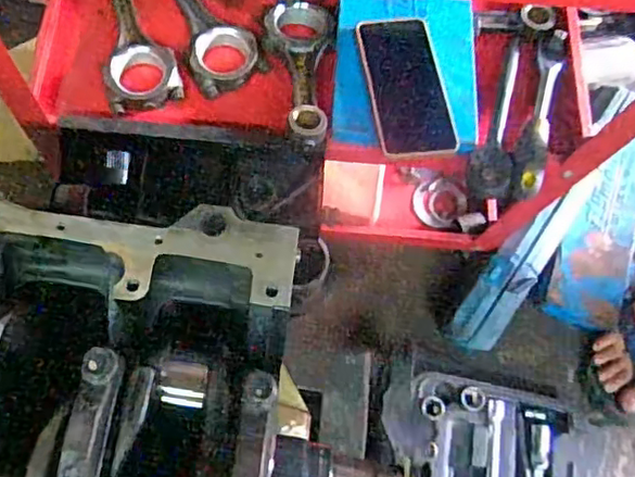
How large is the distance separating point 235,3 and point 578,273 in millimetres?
684

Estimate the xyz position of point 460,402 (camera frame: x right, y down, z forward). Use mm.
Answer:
(202, 233, 1012)

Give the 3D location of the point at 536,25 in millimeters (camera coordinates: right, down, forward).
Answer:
(263, -260, 813)

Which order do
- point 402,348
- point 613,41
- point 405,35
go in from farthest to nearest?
point 613,41, point 402,348, point 405,35

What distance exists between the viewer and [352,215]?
98.8 cm

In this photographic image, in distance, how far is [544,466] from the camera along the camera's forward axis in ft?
3.31

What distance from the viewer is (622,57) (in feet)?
3.71

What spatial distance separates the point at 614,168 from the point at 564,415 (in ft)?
1.38

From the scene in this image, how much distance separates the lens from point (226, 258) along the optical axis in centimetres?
42.6

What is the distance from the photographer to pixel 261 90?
756 mm

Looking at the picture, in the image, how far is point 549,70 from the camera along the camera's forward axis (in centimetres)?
79.3

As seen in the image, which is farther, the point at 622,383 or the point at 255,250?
the point at 622,383

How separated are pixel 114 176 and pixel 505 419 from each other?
0.66 metres

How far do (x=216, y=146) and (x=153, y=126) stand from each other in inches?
3.08

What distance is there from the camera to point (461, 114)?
2.317ft

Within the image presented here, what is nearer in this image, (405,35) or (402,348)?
(405,35)

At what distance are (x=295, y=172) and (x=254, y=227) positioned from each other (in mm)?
296

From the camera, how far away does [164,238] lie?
16.80 inches

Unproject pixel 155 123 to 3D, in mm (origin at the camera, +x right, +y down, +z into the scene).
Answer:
(-189, -135, 742)

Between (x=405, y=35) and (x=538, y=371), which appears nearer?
(x=405, y=35)

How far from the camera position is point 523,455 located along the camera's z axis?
1014mm

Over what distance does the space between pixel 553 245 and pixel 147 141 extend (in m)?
0.66

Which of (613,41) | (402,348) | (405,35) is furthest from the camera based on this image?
(613,41)
